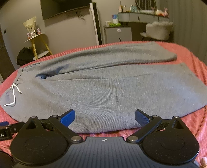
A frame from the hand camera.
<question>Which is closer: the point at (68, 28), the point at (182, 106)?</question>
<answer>point at (182, 106)</answer>
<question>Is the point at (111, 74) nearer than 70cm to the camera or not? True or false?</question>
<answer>True.</answer>
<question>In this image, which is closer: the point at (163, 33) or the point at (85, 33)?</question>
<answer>point at (163, 33)</answer>
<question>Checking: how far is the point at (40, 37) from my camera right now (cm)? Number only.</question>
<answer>150</answer>
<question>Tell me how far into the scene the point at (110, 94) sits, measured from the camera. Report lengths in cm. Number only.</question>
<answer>23</answer>
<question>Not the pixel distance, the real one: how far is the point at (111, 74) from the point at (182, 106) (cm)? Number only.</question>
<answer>22</answer>
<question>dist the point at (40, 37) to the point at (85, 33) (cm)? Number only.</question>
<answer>101</answer>
